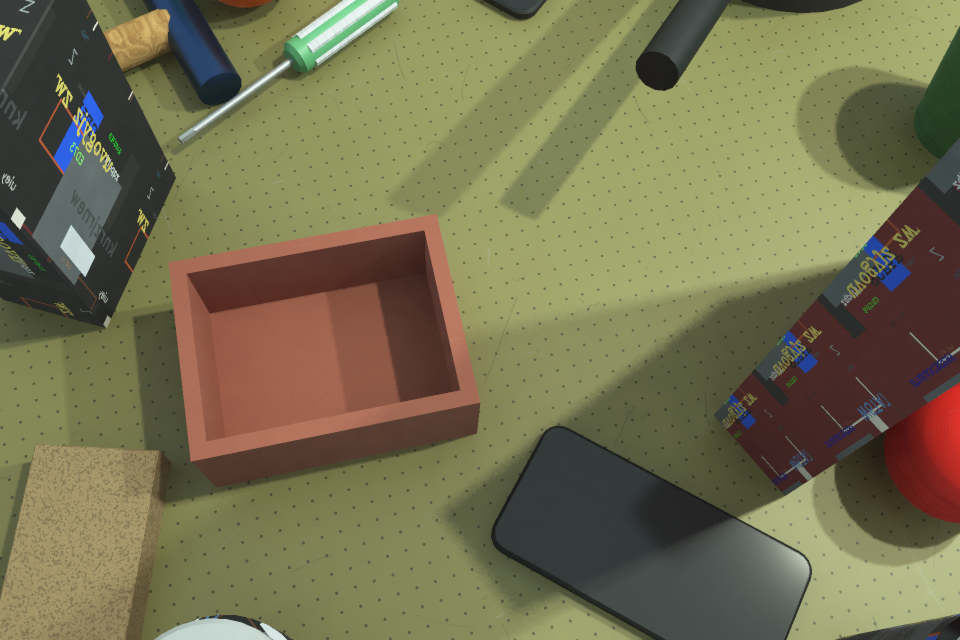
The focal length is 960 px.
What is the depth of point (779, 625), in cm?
46.3
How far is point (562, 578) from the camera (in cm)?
46.8
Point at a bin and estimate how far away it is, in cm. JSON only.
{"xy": [321, 350], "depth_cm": 51.5}
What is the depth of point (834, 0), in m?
0.607
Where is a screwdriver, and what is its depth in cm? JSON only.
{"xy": [312, 47], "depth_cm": 56.8}
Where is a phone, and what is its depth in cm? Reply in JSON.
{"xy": [647, 547], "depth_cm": 47.5}
